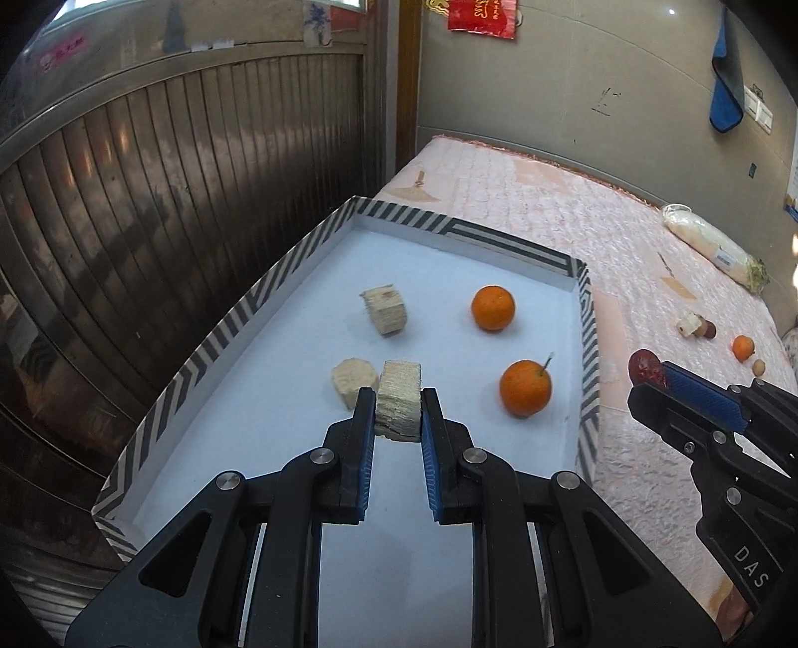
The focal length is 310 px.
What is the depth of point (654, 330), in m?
0.226
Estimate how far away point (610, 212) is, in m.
0.397
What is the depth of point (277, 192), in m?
0.377
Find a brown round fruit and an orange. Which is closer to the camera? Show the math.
Brown round fruit: pixel (647, 368), depth: about 10.1 cm
Orange: pixel (492, 307), depth: about 20.0 cm
Depths: 10.1 < 20.0
Closer to the camera: brown round fruit
